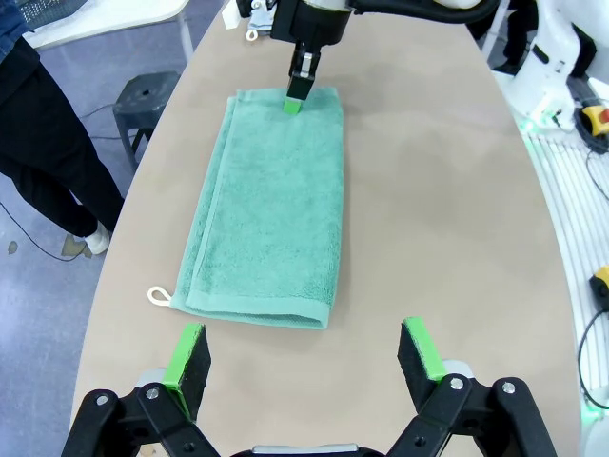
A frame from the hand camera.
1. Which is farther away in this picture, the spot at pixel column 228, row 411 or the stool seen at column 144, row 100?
The stool seen at column 144, row 100
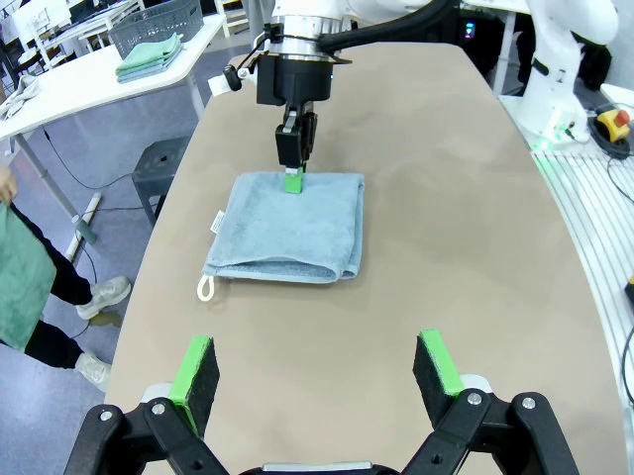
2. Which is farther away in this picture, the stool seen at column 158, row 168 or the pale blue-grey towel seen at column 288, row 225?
The stool
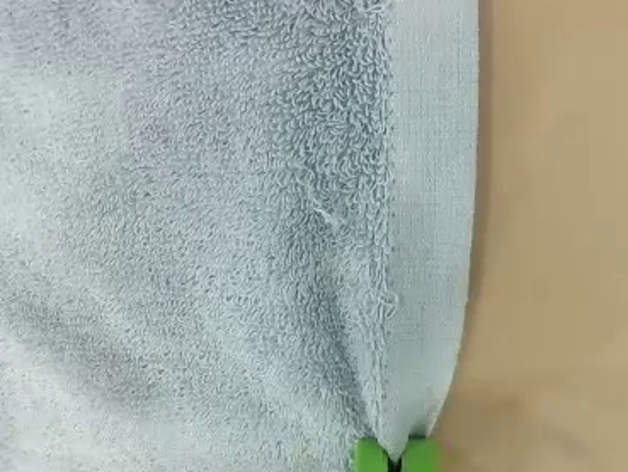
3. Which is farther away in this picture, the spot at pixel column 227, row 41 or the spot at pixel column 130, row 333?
The spot at pixel column 130, row 333
